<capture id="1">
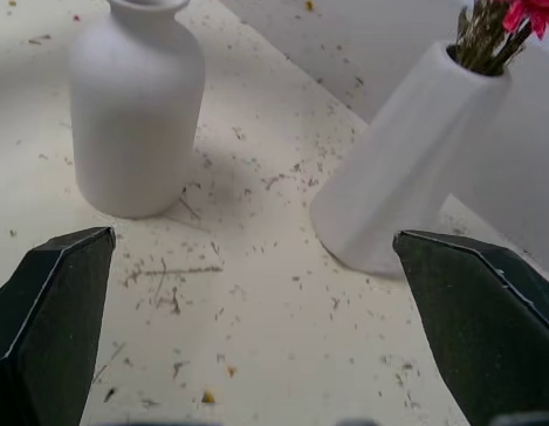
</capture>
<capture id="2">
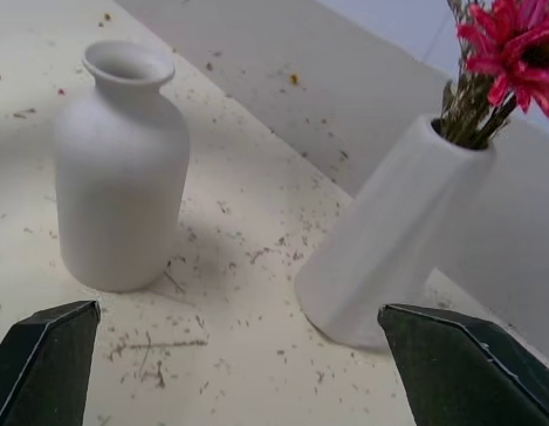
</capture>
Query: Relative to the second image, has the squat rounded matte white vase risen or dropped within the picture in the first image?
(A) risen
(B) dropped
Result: A
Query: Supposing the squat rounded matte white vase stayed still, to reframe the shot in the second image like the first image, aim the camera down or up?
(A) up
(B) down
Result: B
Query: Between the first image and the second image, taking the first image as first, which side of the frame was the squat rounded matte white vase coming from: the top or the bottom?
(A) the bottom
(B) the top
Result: B
